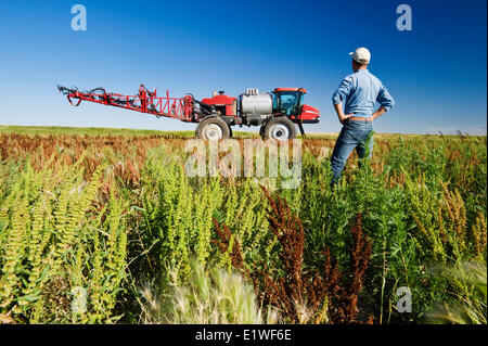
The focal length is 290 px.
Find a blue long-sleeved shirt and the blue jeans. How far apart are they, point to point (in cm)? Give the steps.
Blue long-sleeved shirt: pixel (362, 93), depth: about 298.9 cm
Blue jeans: pixel (349, 144), depth: about 305.5 cm
Offset across the image: about 52.5 cm
Depth offset = 305.5 - 298.9 = 6.6 cm
Distance = sqrt(offset across the image^2 + depth offset^2) = sqrt(52.5^2 + 6.6^2) = 52.9 cm
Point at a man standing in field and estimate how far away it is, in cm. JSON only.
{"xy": [357, 111], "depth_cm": 301.7}
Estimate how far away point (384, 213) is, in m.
1.67
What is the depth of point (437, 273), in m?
1.54
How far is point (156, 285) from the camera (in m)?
1.58
